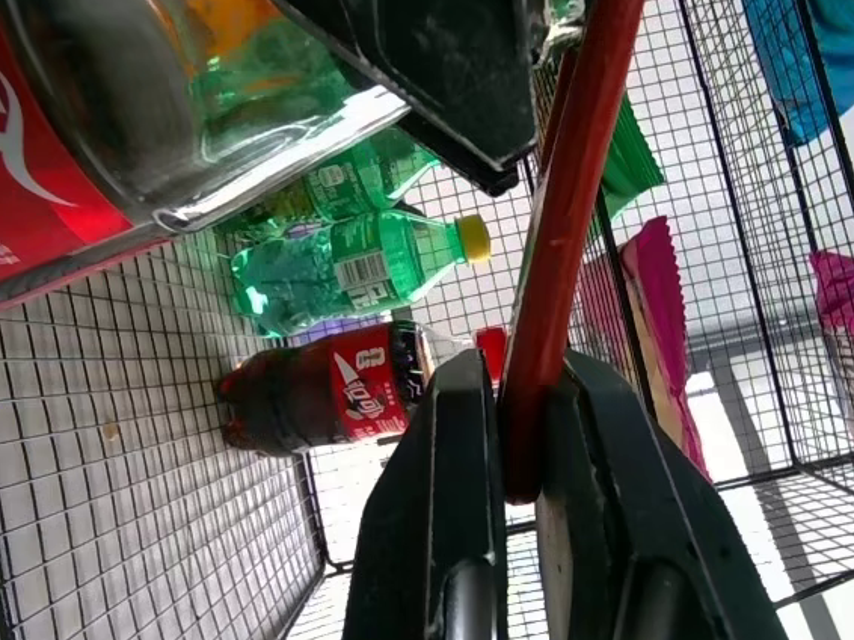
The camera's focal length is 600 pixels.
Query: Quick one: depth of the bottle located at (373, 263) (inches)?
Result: 13.9 inches
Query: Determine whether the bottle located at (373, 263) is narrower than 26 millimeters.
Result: No
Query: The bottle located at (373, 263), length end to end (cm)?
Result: 16.1 centimeters
